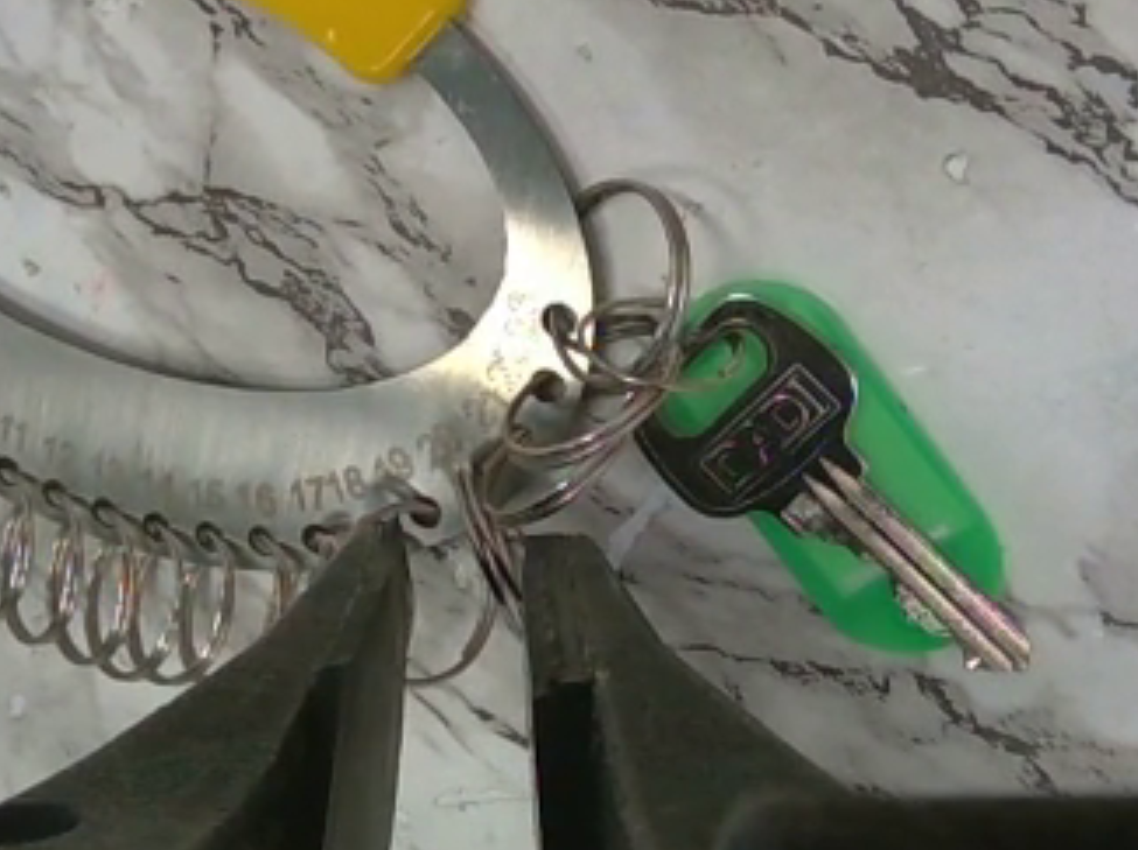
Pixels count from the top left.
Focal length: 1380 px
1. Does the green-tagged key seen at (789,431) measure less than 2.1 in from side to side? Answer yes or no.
Yes.
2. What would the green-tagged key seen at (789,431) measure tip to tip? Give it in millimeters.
47 mm.
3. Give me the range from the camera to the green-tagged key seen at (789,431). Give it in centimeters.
15.4 cm.
